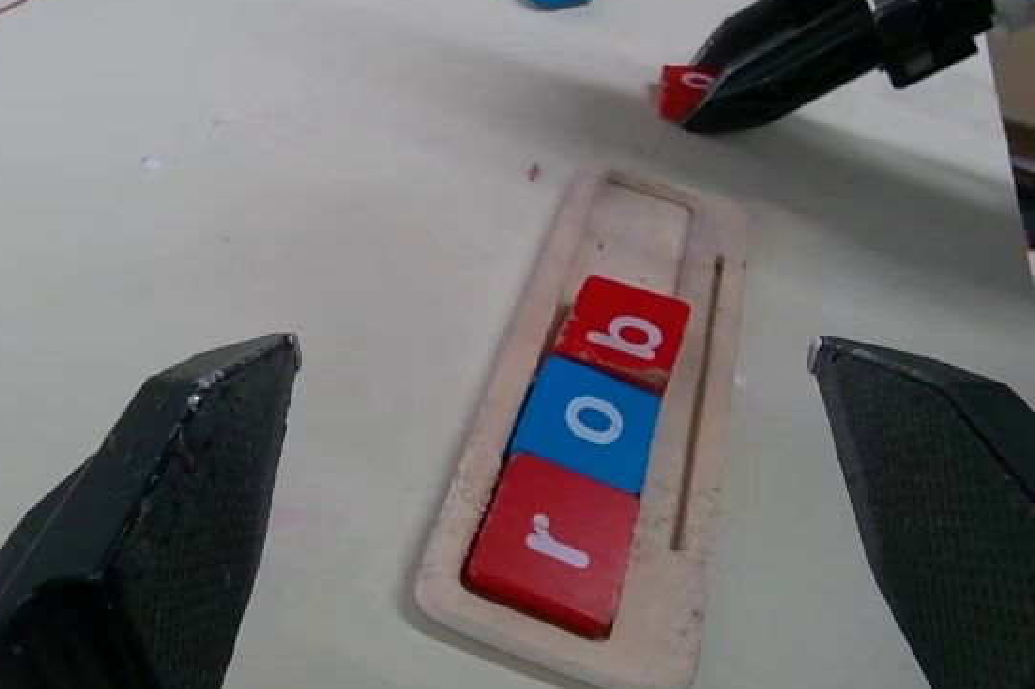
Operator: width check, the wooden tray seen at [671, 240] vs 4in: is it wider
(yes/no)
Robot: No
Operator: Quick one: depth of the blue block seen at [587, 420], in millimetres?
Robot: 183
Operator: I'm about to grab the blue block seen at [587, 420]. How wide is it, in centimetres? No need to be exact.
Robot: 3
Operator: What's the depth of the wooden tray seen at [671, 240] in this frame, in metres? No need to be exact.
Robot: 0.24
